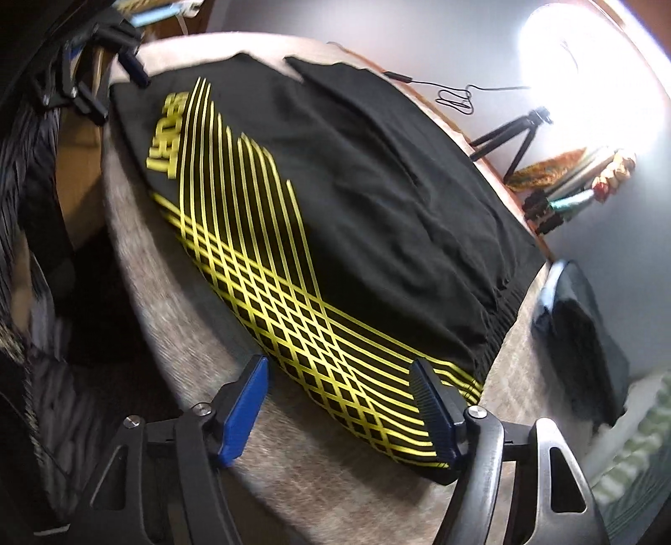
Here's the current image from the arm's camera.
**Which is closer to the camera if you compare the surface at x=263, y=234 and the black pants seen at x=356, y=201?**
the surface at x=263, y=234

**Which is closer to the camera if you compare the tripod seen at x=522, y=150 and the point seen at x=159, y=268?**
the point seen at x=159, y=268

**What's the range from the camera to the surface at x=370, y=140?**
21.4 cm

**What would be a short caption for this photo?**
Gripper facing a black garment with yellow stripes

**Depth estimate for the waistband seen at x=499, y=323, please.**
19.3 cm

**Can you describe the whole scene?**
A black garment with yellow lines is spread on a pale, mottled surface, with gripper jaws reaching in from the bottom edge. Behind it are a bright light, a small black tripod, a dark cable and some colourful items against a grey wall. Another dark gripper-like device shows at the upper left.

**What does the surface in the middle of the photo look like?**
It is a pale, mottled beige-grey surface with a curved edge in this view.

